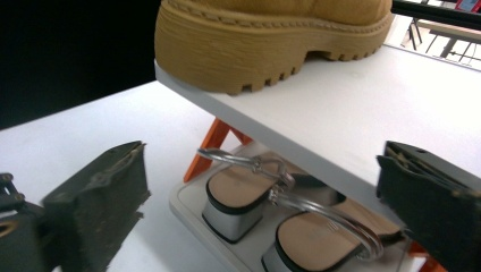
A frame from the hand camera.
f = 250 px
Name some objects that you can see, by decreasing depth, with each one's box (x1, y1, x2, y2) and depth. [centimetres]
1. silver strappy sandal: [197, 148, 338, 244], 23.5 cm
2. white shoe rack: [155, 46, 481, 271], 14.4 cm
3. tan boot: [154, 0, 393, 94], 13.7 cm

